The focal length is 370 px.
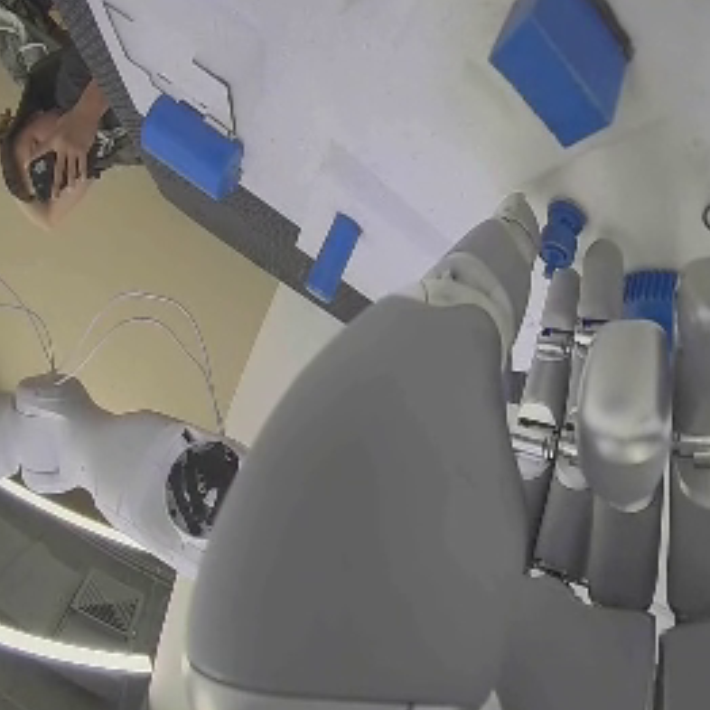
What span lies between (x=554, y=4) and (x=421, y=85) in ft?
0.186

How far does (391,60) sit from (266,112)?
3.86 inches

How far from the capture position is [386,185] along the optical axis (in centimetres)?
16.1

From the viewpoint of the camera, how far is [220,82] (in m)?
0.123

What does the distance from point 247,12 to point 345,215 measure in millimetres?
94

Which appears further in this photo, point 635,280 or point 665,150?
point 635,280

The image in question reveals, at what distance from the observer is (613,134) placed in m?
0.063

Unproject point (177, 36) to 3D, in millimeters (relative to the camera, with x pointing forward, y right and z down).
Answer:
(118, -73, -93)

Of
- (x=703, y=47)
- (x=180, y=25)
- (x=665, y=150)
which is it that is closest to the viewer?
(x=703, y=47)

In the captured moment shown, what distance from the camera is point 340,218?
18.9 cm

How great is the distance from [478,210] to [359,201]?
0.060m

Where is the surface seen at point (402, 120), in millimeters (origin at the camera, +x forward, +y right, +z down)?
(116, 13, -63)

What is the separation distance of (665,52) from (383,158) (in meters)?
0.112

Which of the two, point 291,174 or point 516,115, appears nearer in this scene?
point 516,115

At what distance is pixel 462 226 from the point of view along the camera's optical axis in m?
0.148

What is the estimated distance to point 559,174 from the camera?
0.091 m

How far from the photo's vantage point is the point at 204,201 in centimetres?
50.2

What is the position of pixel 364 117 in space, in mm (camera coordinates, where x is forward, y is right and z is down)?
(128, 1, -69)

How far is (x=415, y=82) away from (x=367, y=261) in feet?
0.448

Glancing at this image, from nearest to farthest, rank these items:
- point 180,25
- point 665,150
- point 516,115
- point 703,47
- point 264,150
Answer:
point 703,47
point 665,150
point 516,115
point 180,25
point 264,150

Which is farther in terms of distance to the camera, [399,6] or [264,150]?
[264,150]

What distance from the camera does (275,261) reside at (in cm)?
55.1

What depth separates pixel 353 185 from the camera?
0.166m
